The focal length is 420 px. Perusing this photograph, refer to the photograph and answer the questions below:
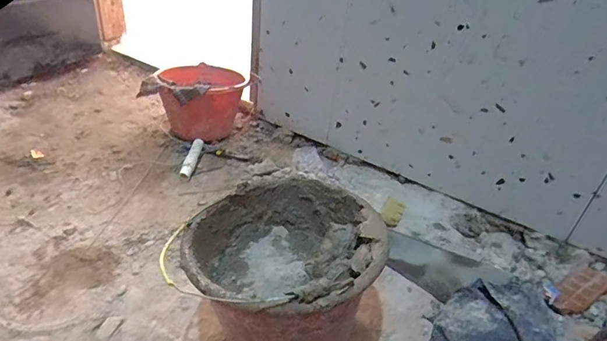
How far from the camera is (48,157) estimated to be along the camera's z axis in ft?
3.424

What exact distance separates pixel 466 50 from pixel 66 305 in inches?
34.22

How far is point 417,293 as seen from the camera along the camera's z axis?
76.1 centimetres

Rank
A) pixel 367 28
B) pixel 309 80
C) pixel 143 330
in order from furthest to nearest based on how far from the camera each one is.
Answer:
pixel 309 80
pixel 367 28
pixel 143 330

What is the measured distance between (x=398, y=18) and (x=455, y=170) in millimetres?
365

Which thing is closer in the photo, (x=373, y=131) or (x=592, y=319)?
(x=592, y=319)

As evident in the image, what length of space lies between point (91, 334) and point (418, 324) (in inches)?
20.69

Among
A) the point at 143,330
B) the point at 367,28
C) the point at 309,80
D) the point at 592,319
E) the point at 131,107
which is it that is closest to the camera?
the point at 143,330

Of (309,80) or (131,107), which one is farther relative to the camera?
(131,107)

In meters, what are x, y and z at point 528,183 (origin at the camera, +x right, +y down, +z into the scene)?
(0.470, 0.026, 0.876)

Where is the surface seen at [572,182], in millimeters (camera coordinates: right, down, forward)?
(528, 23, 824)

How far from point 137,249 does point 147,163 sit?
0.308 m

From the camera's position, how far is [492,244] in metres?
0.913

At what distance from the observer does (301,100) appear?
113.7 centimetres

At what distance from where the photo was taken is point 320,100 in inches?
43.40

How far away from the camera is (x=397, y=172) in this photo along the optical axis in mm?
1047

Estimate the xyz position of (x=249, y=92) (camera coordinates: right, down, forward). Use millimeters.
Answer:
(-166, -241, 1287)

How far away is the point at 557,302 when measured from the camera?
774 millimetres

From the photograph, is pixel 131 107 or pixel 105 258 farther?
pixel 131 107

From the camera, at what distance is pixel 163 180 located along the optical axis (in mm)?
998

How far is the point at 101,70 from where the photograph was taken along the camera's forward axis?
1.505 m

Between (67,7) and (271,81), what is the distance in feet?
2.660

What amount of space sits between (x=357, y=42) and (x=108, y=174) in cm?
67.2
